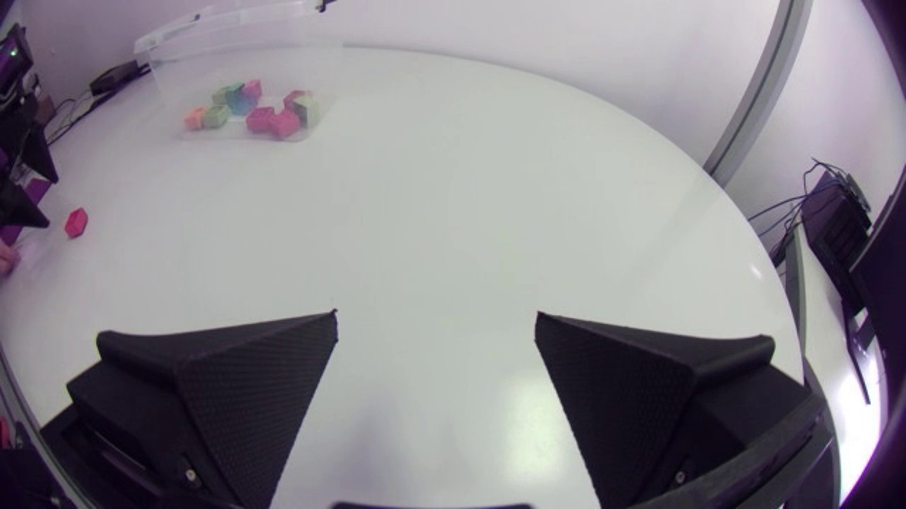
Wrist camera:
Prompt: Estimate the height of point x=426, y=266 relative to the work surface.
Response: It's 0.0 centimeters up.

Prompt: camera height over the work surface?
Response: The camera is at 22.1 centimeters.

